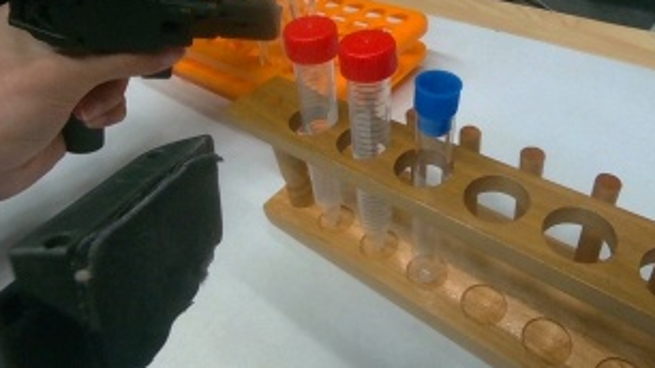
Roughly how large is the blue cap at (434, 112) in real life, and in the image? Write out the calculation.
Actual size ≈ 2.2 cm
Endpoints: (432, 136), (440, 72)
Size in the image = sqrt((440 - 432)^2 + (136 - 72)^2) = 64 px
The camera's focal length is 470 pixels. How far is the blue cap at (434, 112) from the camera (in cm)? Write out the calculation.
Distance from the camera = focal length * actual size / size in the image = 470 * 2.2 / 64 = 16.2 cm
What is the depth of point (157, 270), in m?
0.068
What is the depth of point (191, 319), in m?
0.232
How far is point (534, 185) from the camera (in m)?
0.165
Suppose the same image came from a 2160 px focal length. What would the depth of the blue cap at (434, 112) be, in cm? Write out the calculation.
Distance from the camera = focal length * actual size / size in the image = 2160 * 2.2 / 64 = 74.2 cm
